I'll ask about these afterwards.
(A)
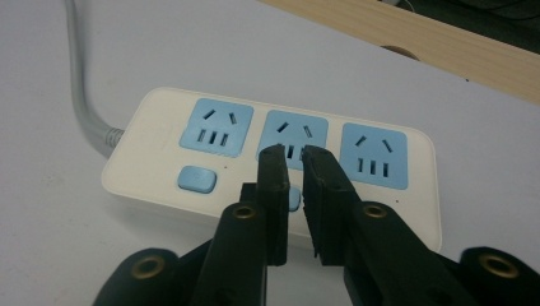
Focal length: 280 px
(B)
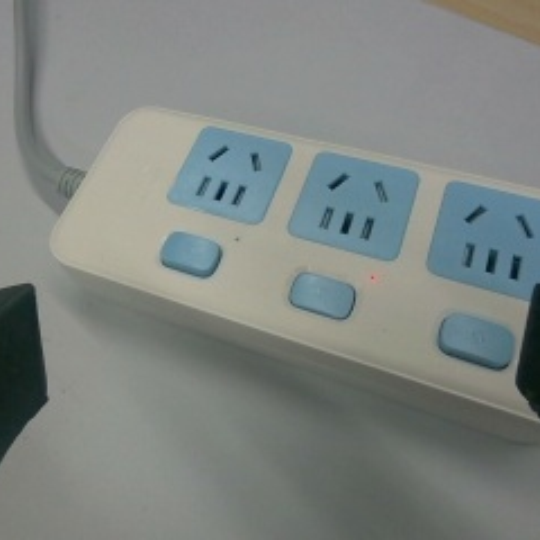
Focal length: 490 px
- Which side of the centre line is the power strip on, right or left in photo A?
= left
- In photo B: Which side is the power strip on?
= right
